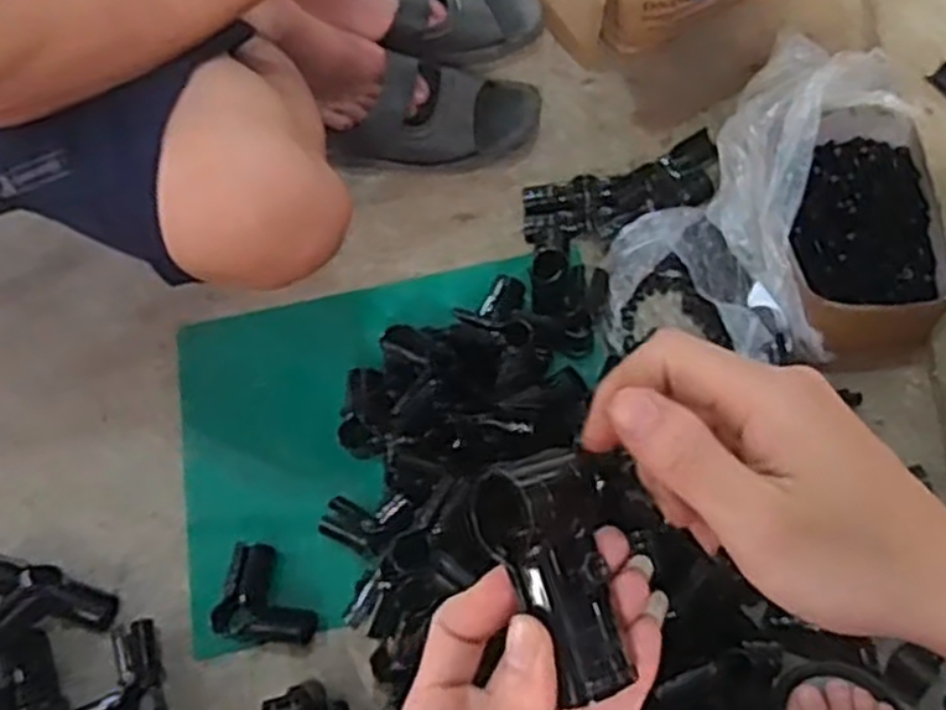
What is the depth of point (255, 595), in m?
0.783
